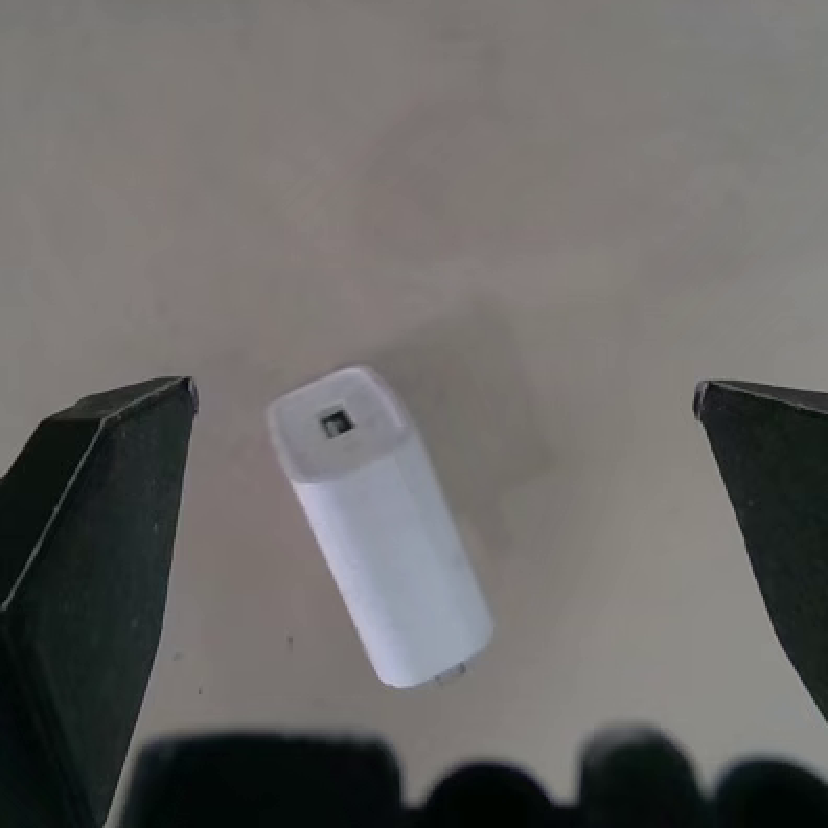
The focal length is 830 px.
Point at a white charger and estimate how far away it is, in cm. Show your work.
Position in the image: (375, 527)
Edge pixels: (318, 378), (450, 672)
Apparent size = sqrt((450 - 318)^2 + (672 - 378)^2) = 322 px
True size: about 5.2 cm
Distance = focal length * true size / apparent size = 830 * 5.2 / 322 = 13.4 cm
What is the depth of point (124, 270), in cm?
13.6
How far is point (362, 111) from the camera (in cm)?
14.2
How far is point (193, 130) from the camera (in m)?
0.135
